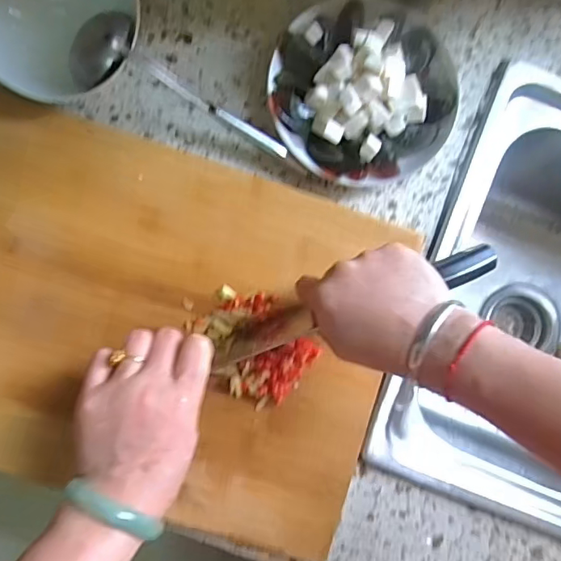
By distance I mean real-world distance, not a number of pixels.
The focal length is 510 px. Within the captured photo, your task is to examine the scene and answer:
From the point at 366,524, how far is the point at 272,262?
246mm

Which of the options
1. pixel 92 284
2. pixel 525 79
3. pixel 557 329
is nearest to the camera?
pixel 92 284

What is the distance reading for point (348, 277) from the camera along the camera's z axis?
33.4cm

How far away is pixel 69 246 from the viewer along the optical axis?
41.9 cm

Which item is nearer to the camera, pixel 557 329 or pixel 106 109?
pixel 106 109

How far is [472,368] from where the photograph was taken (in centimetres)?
29.2

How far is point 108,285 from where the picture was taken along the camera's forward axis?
0.420 metres

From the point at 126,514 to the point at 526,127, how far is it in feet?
1.558

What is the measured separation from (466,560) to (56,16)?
581 millimetres

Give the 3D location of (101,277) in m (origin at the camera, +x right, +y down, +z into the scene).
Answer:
(-0.146, -0.002, 0.420)

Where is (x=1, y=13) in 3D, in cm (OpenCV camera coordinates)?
(-21.8, -20.9, 40.2)

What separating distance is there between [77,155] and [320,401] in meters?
0.289

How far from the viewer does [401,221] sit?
0.467 m

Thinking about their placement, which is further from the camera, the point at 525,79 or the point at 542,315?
the point at 542,315

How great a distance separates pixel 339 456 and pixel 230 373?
0.116m

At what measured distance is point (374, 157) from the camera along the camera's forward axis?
444mm

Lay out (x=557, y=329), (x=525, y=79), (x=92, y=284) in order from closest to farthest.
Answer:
1. (x=92, y=284)
2. (x=525, y=79)
3. (x=557, y=329)

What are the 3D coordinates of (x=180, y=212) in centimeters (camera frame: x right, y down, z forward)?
(-8.4, -5.8, 43.1)

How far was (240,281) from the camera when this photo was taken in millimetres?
431

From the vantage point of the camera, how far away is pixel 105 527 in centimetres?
30.7

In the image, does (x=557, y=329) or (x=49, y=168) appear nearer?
(x=49, y=168)

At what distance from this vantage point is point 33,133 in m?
0.426

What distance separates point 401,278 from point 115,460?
0.212m
